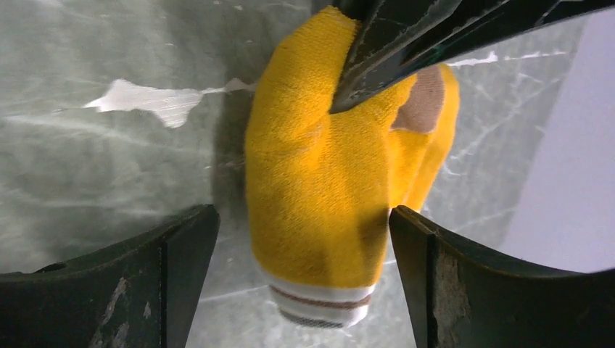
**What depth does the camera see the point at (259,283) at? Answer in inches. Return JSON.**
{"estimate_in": 7.7}

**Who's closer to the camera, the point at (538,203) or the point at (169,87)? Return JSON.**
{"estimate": "point at (169,87)"}

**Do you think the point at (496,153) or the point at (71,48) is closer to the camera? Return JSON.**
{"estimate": "point at (71,48)"}

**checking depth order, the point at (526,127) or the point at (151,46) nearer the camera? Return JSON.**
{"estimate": "point at (151,46)"}

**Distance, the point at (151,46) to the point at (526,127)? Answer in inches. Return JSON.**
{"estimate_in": 19.2}

